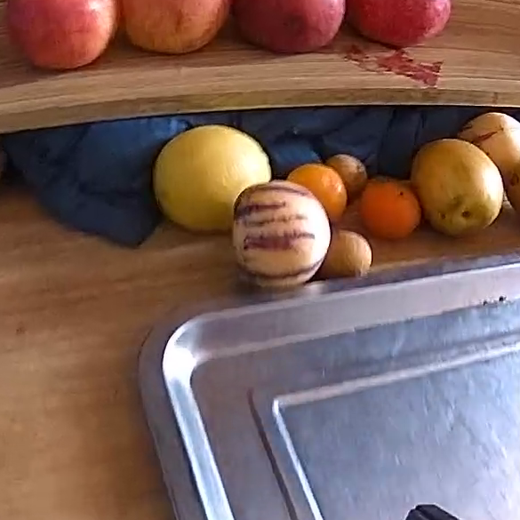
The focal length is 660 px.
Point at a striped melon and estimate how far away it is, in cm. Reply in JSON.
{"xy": [281, 235], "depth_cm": 28.7}
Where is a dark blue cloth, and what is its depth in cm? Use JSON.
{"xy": [99, 180], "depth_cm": 33.6}
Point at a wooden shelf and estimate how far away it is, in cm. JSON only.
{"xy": [499, 55], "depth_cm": 38.6}
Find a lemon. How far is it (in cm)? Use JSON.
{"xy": [210, 177], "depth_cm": 31.6}
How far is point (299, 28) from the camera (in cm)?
33.6
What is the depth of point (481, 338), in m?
0.31
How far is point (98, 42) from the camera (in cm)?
32.0
